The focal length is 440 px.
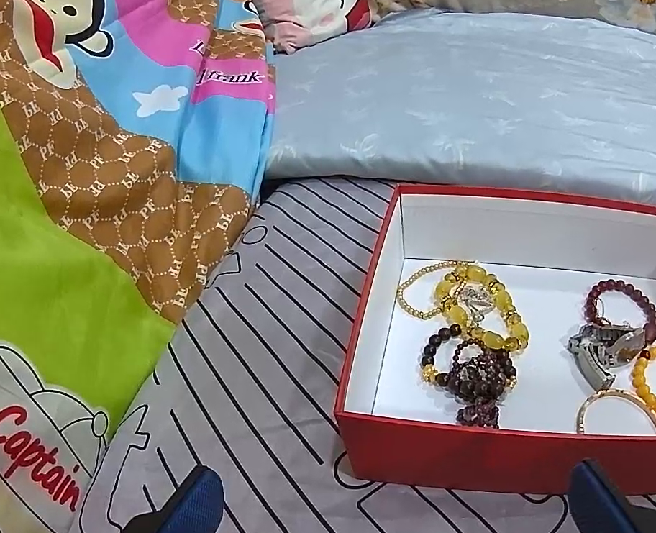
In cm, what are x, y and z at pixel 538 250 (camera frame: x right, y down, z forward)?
(15.0, -1.5, 29.5)

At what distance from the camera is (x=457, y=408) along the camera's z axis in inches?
8.92

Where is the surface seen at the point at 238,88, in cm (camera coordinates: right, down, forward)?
(-11.6, -22.4, 51.6)

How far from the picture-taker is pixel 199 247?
39.5 centimetres

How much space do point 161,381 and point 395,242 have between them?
0.184 meters

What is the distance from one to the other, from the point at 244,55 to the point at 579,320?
0.557 m

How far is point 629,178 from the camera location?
1.083 ft

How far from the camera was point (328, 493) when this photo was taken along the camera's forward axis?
20.1 cm

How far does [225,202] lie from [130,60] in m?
0.231

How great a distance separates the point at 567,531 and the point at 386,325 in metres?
0.162

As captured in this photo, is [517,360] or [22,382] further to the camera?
[517,360]

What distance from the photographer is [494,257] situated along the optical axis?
1.012 feet

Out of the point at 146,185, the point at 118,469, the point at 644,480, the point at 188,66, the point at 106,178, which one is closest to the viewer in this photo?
the point at 644,480

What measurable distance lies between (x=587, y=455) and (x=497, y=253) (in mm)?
186

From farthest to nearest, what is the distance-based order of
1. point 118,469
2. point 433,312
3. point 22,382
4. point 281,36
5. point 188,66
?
point 281,36
point 188,66
point 433,312
point 118,469
point 22,382

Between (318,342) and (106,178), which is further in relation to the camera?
(106,178)

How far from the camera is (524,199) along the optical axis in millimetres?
275

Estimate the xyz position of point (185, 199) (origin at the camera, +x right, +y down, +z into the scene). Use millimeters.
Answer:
(-144, -70, 432)

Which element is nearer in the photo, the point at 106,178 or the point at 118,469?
the point at 118,469

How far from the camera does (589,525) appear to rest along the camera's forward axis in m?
0.078

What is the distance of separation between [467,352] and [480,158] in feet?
0.660

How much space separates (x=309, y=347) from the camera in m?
0.278

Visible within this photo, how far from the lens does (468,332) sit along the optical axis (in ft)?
0.846
